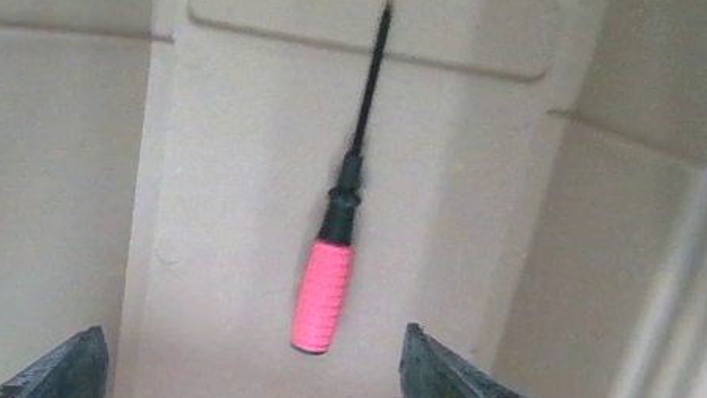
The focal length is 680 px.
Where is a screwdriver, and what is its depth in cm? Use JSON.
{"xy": [321, 294], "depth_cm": 32.0}
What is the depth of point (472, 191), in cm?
31.3
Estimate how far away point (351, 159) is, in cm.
31.5
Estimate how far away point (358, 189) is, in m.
0.323
